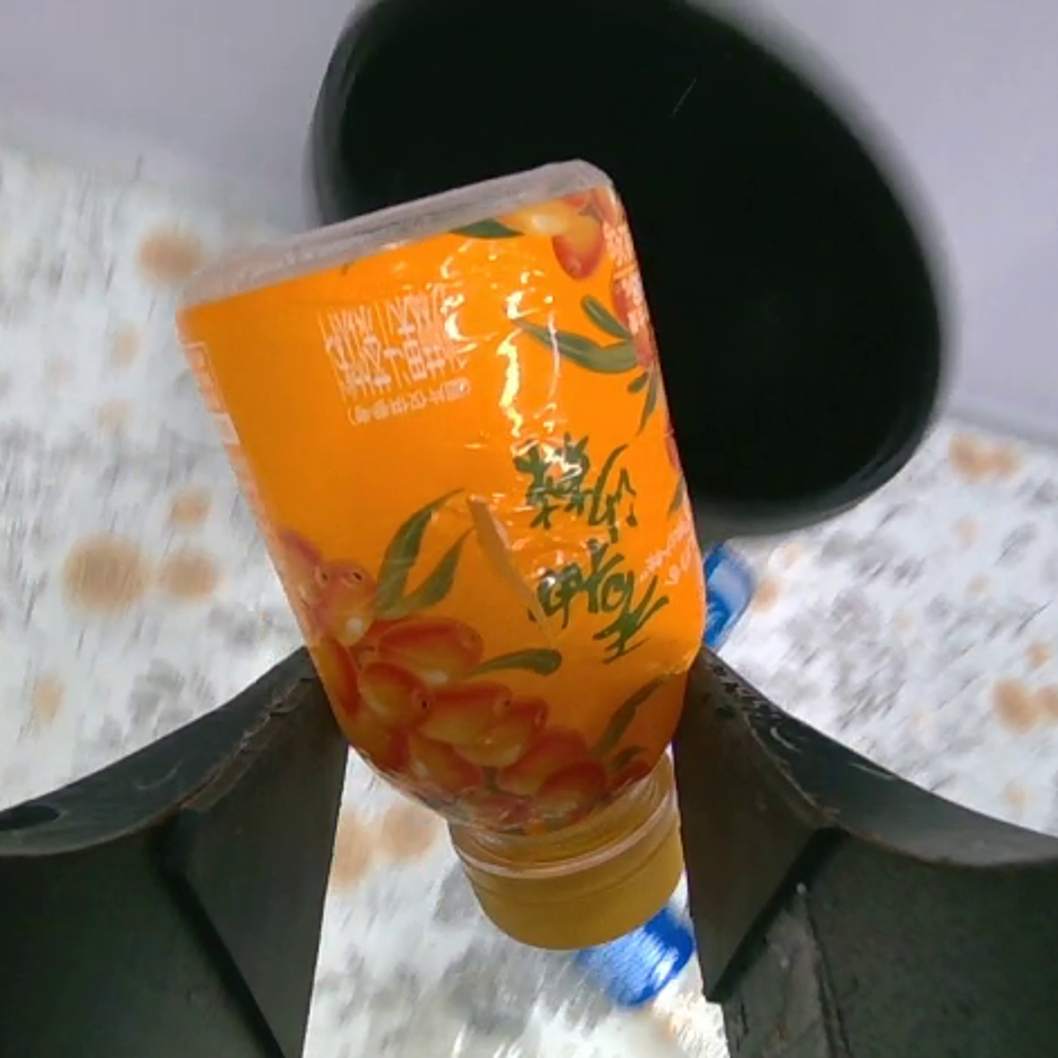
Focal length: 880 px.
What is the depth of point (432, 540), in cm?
10.1
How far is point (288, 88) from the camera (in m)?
0.50
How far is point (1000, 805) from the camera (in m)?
0.60
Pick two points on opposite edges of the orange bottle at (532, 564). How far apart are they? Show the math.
True size ≈ 5.3 cm
Endpoints: (304, 631), (690, 518)
Apparent size = √((690 − 304)² + (631 − 518)²) = 402 px
